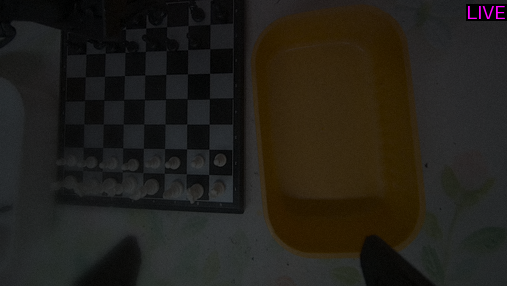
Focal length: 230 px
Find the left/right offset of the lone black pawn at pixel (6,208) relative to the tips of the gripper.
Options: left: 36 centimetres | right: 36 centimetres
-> left: 36 centimetres
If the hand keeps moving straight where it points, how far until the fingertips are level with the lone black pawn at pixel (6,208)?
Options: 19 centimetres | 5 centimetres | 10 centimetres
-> 19 centimetres
